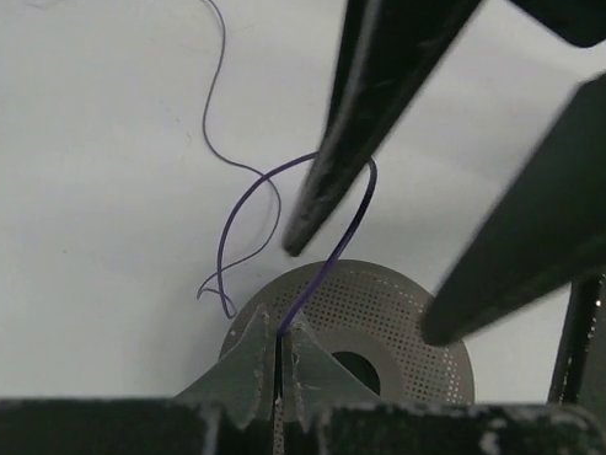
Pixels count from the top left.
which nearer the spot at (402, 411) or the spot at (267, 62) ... the spot at (402, 411)
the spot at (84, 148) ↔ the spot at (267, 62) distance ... 0.206 m
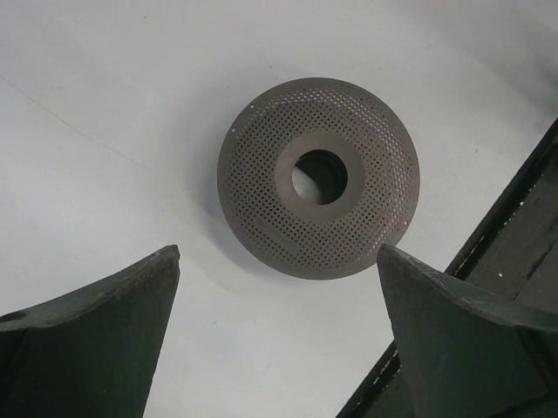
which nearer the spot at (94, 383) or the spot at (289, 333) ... the spot at (94, 383)
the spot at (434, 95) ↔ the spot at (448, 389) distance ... 0.397 m
